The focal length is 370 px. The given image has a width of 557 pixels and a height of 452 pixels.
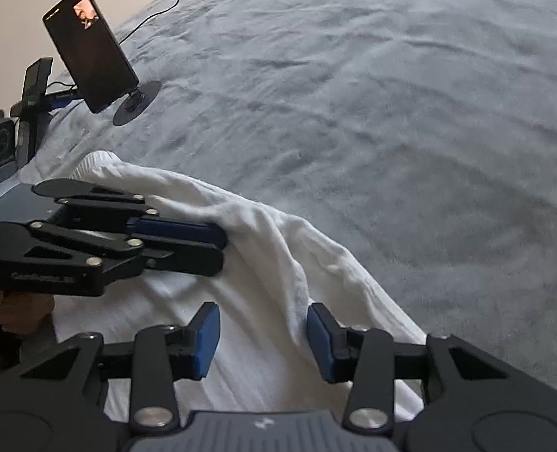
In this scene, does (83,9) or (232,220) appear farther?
(83,9)

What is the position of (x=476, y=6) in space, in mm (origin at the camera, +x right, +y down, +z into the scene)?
(193, -209, 267)

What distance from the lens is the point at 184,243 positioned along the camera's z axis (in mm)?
198

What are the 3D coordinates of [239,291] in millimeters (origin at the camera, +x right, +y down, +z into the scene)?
(-20, 35, 190)

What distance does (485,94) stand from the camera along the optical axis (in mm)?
203

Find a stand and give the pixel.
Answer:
(147, 102)

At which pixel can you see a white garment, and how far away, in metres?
[288, 260], 0.166 metres

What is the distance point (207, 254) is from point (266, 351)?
0.215ft

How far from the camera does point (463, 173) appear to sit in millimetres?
179

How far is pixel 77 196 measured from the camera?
0.225m

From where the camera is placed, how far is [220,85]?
359 mm

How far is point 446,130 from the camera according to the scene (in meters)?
0.200

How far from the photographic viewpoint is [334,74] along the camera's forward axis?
285 millimetres

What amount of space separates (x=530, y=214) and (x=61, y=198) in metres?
0.278

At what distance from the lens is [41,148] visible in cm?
55.7

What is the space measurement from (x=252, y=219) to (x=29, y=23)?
172.5 centimetres

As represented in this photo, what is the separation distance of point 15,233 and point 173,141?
0.189 m

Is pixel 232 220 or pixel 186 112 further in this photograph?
pixel 186 112

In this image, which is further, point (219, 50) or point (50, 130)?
point (50, 130)
